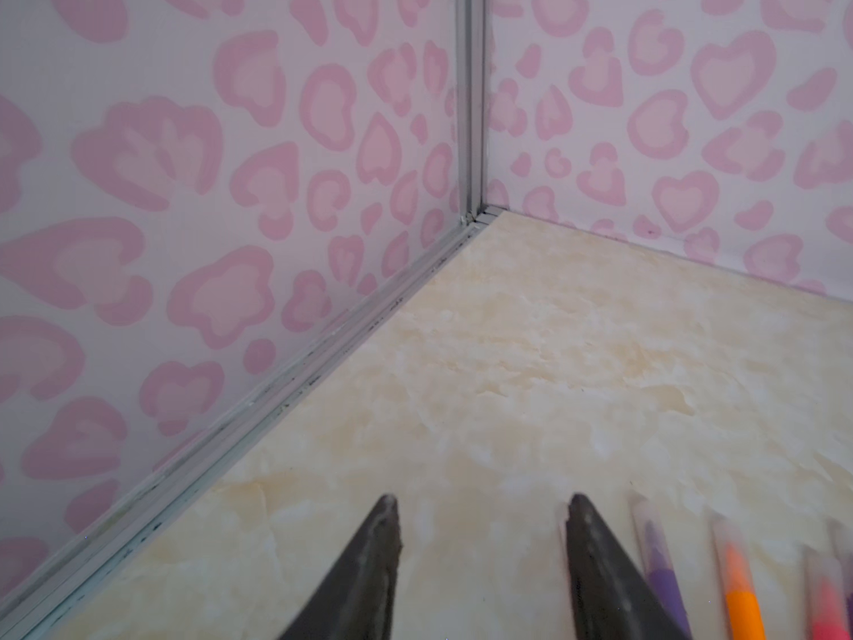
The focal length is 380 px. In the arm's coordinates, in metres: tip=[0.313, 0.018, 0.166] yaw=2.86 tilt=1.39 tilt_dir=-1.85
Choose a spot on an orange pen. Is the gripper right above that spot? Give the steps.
Orange pen: pixel (742, 607)
Going straight down, the gripper lands: below the image
Gap right in the image ≈ 0.145 m
Gap up in the image ≈ 0.024 m
Image right, in the arm's axes = (cos(yaw), sin(yaw)) = (cos(2.86), sin(2.86)) = (-0.961, 0.278)
Image up, in the arm's axes = (-sin(yaw), cos(yaw)) = (-0.278, -0.961)
Move = gap right × image right + gap up × image up = 0.145 × (-0.961, 0.278) + 0.024 × (-0.278, -0.961) = (-0.146, 0.017) m
Target = tip + move = (0.313, 0.018) + (-0.146, 0.017) = (0.167, 0.035) m
Distance to move = √((-0.146)² + 0.017²) = 0.147 m
Lined up (within 0.02 m)? 0.147 ≥ 0.02, so no
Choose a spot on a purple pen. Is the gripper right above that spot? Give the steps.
Purple pen: pixel (648, 524)
Going straight down, the gripper lands: below the image
Gap right in the image ≈ 0.111 m
Gap up in the image ≈ 0.066 m
Image right, in the arm's axes = (cos(yaw), sin(yaw)) = (cos(2.86), sin(2.86)) = (-0.961, 0.278)
Image up, in the arm's axes = (-sin(yaw), cos(yaw)) = (-0.278, -0.961)
Move = gap right × image right + gap up × image up = 0.111 × (-0.961, 0.278) + 0.066 × (-0.278, -0.961) = (-0.125, -0.033) m
Target = tip + move = (0.313, 0.018) + (-0.125, -0.033) = (0.188, -0.015) m
Distance to move = √((-0.125)² + (-0.033)²) = 0.129 m
Lined up (within 0.02 m)? 0.129 ≥ 0.02, so no
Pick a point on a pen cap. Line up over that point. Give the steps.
Pen cap: pixel (735, 572)
Going straight down, the gripper lands: below the image
Gap right in the image ≈ 0.152 m
Gap up in the image ≈ 0.041 m
Image right, in the arm's axes = (cos(yaw), sin(yaw)) = (cos(2.86), sin(2.86)) = (-0.961, 0.278)
Image up, in the arm's axes = (-sin(yaw), cos(yaw)) = (-0.278, -0.961)
Move = gap right × image right + gap up × image up = 0.152 × (-0.961, 0.278) + 0.041 × (-0.278, -0.961) = (-0.157, 0.003) m
Target = tip + move = (0.313, 0.018) + (-0.157, 0.003) = (0.156, 0.021) m
Distance to move = √((-0.157)² + 0.003²) = 0.157 m
Lined up before moving (within 0.02 m)? 0.157 ≥ 0.02, so no
